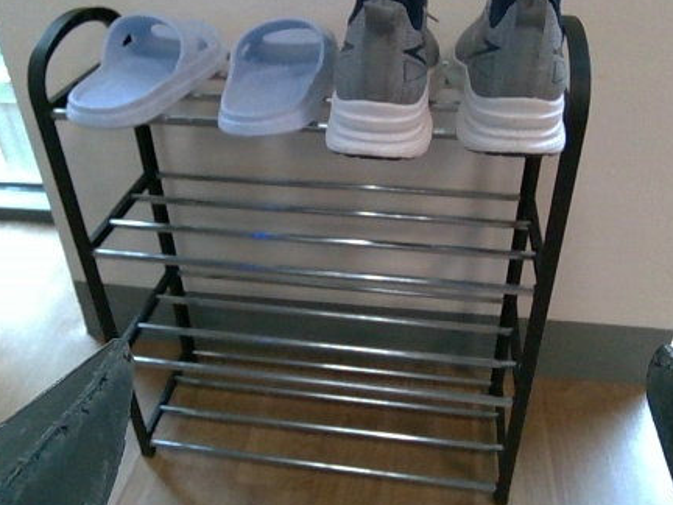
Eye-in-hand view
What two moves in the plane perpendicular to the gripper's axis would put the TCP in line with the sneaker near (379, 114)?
Shift 2.2 centimeters to the right and 10.4 centimeters down.

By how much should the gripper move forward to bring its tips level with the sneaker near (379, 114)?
39.7 centimeters ahead.

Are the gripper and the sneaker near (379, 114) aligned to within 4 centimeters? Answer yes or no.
No

